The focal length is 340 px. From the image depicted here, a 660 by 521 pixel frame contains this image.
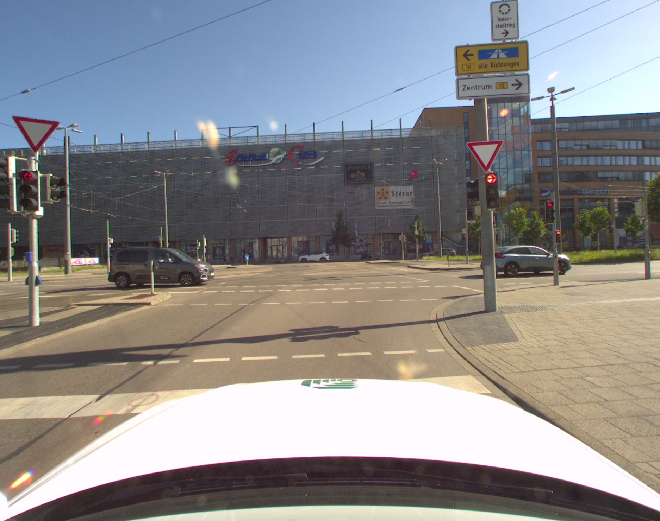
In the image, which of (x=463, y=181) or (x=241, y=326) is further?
(x=463, y=181)

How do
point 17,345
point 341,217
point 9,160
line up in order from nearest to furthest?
point 17,345
point 9,160
point 341,217

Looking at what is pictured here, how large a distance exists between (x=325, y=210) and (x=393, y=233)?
1364 centimetres

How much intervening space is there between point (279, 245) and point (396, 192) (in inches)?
941

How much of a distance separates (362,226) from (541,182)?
120 ft

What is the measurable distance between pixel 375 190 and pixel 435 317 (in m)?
56.1

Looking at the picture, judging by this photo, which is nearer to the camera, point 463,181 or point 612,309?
point 612,309

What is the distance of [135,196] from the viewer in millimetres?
76735

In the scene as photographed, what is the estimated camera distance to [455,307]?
8.81 metres

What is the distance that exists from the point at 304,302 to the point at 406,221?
5456 centimetres

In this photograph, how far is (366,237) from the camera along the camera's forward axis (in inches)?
2481

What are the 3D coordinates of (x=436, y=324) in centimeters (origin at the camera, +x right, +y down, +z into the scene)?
(220, 129, 712)

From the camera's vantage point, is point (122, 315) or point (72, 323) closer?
point (72, 323)

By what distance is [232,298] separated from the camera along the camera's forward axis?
11.0m

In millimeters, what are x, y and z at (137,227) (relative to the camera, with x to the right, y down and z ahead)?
(-36756, -6339, 64353)

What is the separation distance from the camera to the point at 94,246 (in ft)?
213

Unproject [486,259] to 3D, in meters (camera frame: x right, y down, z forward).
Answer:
(7.81, -0.07, 17.17)

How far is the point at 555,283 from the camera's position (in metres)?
13.1

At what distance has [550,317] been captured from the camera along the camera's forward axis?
6.96 metres

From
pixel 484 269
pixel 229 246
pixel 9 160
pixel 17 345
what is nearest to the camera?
pixel 17 345

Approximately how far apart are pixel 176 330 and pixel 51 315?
4.08m

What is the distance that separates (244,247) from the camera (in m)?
63.8

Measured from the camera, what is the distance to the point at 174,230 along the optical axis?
63.7 metres
